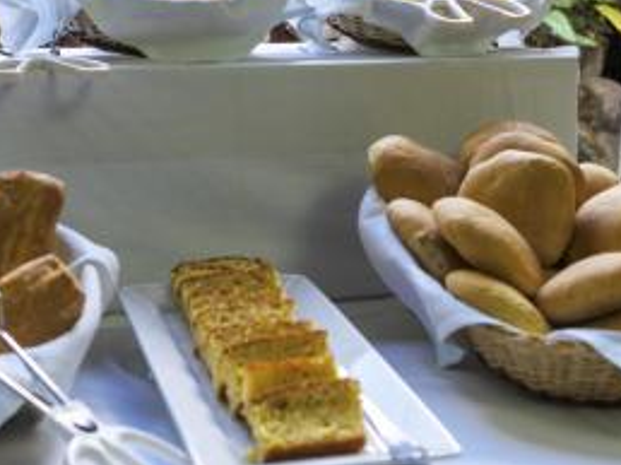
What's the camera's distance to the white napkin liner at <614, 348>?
about 1.32 meters
